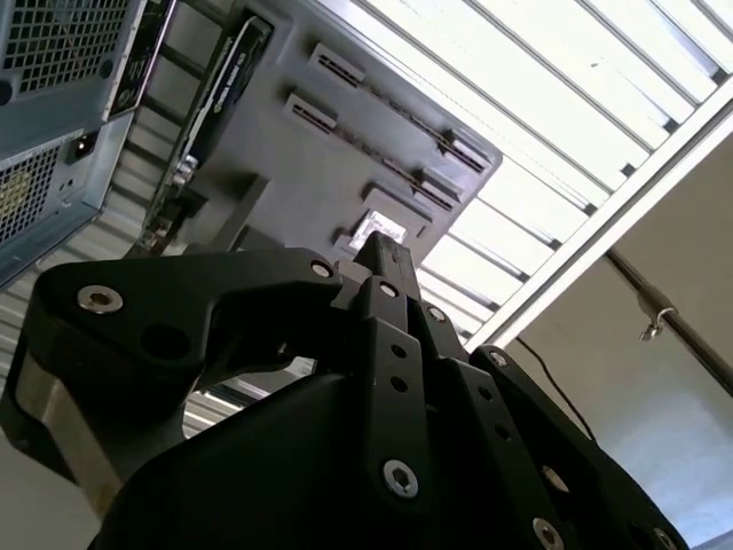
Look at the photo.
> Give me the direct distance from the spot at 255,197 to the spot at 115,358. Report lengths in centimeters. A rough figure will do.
About 27 centimeters, straight-line.
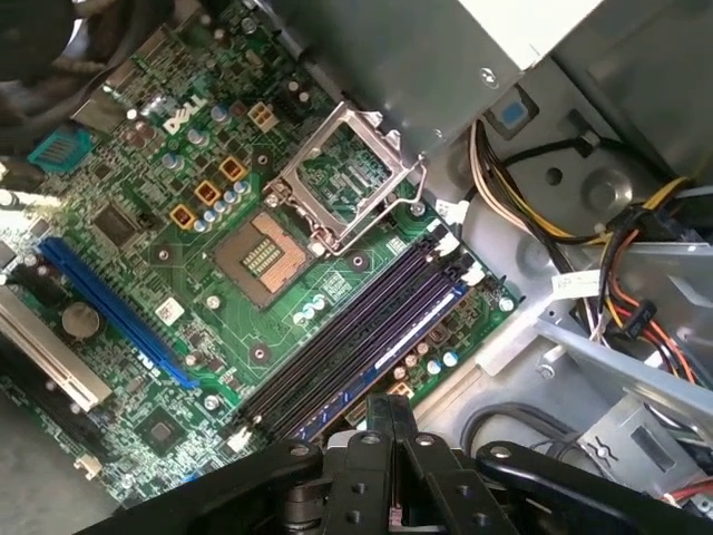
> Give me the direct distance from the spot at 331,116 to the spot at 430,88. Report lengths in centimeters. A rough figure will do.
About 8 centimeters, straight-line.
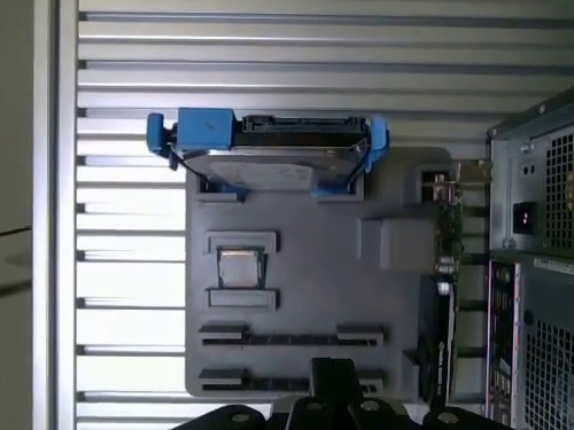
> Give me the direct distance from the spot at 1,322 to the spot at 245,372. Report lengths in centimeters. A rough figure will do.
About 106 centimeters, straight-line.
